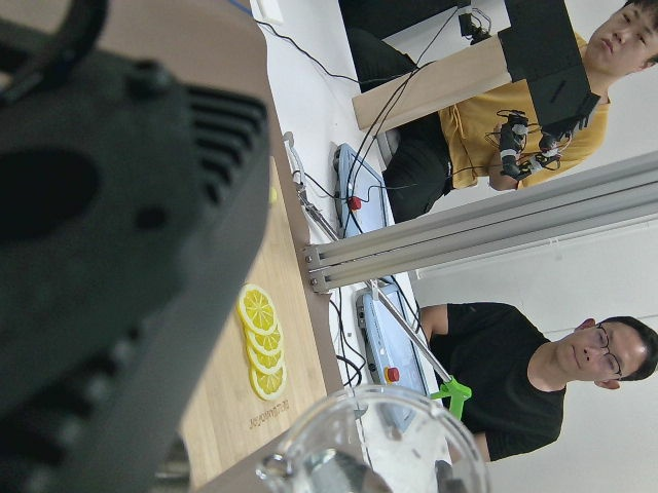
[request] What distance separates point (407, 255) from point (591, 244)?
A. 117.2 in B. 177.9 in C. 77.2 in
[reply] C. 77.2 in
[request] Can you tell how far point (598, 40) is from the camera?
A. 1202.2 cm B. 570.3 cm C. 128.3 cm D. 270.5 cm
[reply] C. 128.3 cm
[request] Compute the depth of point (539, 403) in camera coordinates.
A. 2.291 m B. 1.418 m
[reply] B. 1.418 m
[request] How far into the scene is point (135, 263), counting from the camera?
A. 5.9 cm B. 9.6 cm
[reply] A. 5.9 cm
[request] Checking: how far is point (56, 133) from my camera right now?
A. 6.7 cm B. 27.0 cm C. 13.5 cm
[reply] A. 6.7 cm
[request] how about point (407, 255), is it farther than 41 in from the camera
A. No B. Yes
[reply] A. No
